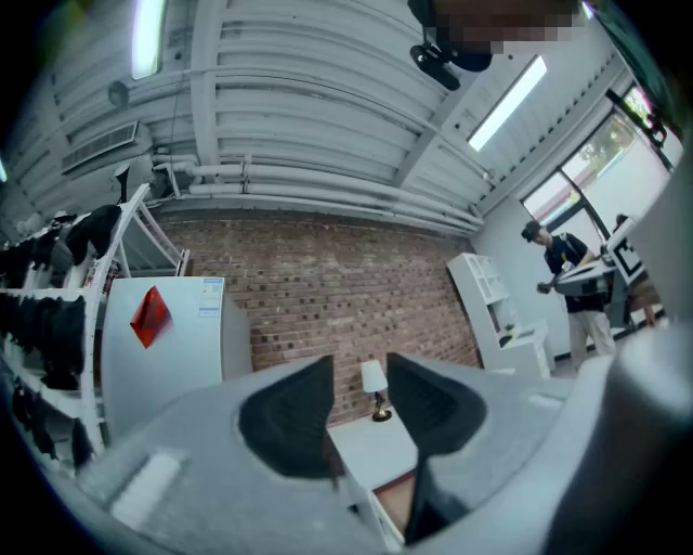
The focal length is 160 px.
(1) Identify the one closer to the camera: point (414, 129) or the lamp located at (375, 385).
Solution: The lamp located at (375, 385).
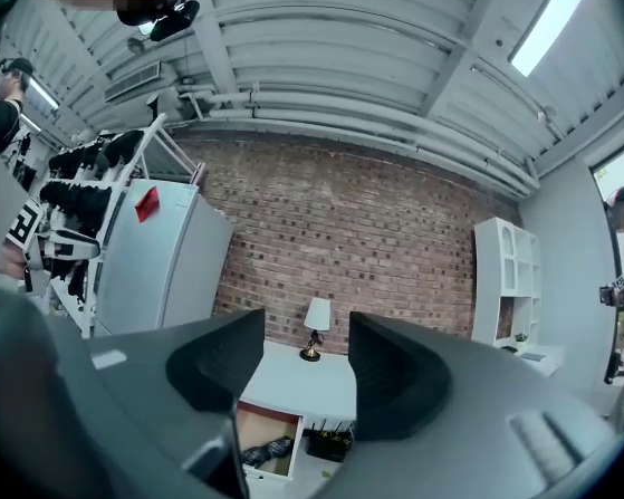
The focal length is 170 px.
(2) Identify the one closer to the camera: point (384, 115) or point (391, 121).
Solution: Point (384, 115).
